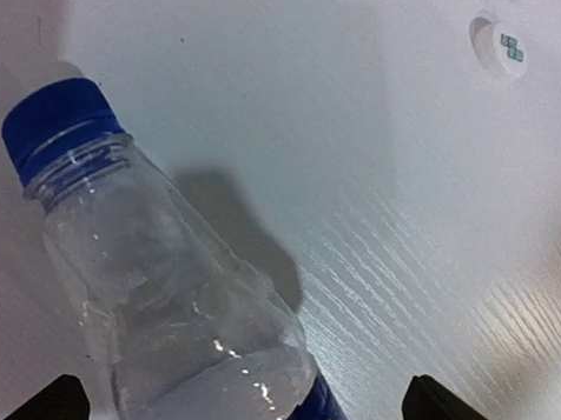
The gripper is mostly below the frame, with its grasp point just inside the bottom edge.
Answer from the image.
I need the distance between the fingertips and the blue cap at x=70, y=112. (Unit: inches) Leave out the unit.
3.4

